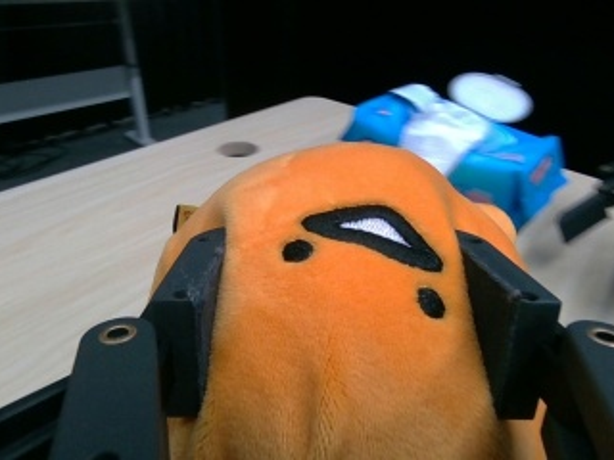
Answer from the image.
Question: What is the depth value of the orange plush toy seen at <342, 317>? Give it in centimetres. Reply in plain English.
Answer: Around 7.4 cm.

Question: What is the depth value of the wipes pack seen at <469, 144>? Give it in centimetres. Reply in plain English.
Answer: Around 38.4 cm.

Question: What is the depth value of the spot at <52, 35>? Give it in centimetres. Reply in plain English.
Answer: Around 183.2 cm.

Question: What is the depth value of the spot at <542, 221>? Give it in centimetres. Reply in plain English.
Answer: Around 41.1 cm.

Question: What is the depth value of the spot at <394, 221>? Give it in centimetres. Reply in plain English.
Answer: Around 8.9 cm.

